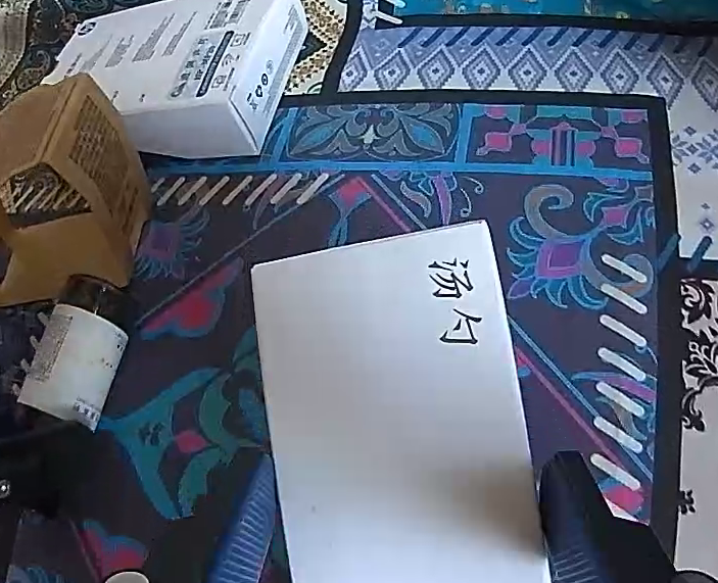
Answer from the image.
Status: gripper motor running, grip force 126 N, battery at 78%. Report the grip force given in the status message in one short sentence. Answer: The grip force is 126 N.
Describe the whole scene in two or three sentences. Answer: A white box with two black Chinese characters on it sits between the two dark and blue jaws of a gripper. To the left are an open brown cardboard box, a small dark container with a white label, and another white box with printing on it. Everything rests on boldly patterned fabric in purple, blue and pink.
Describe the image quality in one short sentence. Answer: The image is somewhat soft and grainy, but the main objects are still easy to make out.
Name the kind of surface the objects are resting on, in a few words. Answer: A colourful patterned fabric
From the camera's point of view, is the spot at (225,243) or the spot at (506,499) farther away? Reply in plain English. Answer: the spot at (225,243)
